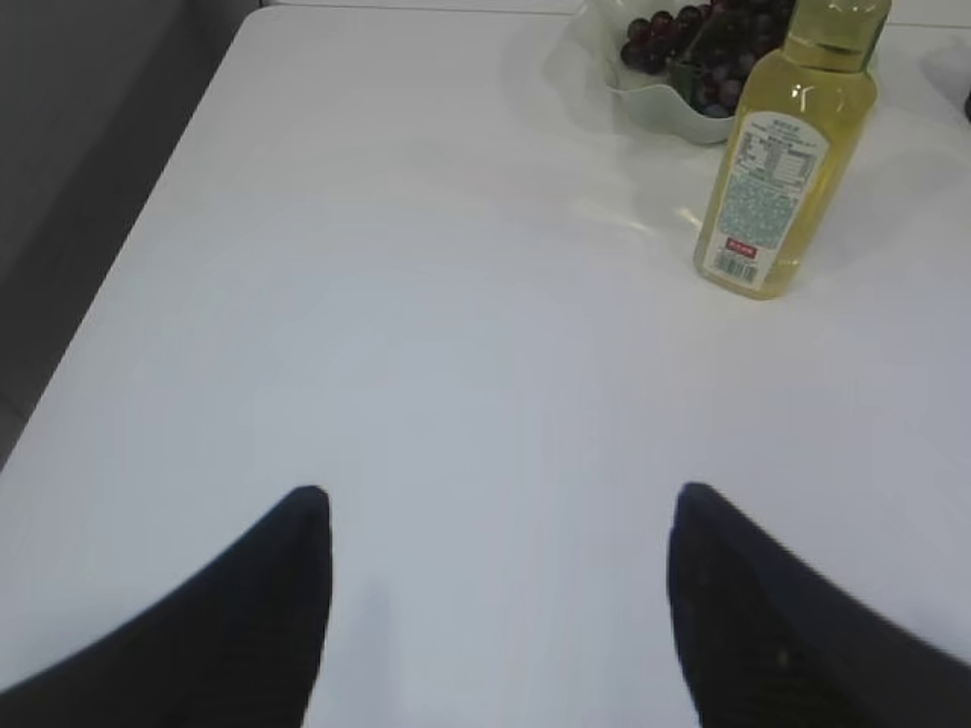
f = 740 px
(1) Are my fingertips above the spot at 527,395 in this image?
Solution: No.
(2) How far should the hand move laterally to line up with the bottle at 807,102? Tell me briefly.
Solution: Estimate: 5.7in to the right.
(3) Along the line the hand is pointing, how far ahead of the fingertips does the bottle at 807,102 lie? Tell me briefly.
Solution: Approximately 10.3in.
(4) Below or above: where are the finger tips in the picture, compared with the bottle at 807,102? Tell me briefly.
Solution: In the picture, the finger tips are below the bottle at 807,102.
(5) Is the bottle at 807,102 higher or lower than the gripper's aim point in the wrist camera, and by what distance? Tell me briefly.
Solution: Moving 2.0in up aligns it.
